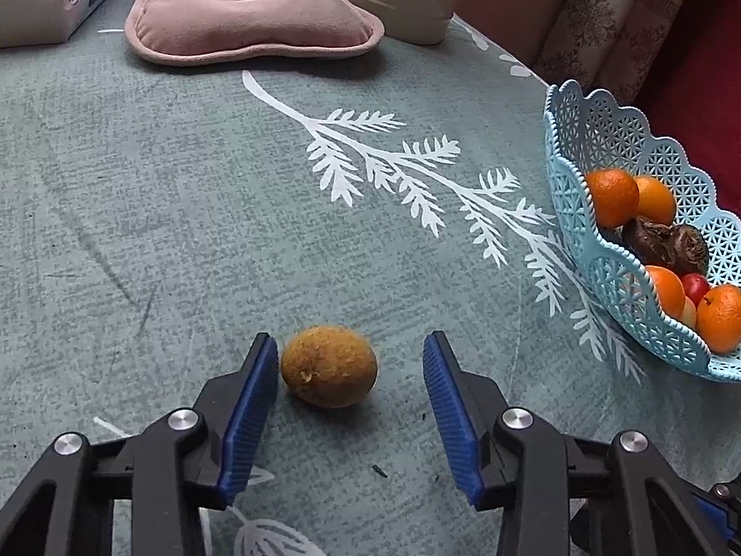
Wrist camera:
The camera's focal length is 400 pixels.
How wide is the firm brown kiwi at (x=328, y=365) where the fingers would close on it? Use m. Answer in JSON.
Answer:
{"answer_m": 0.028}
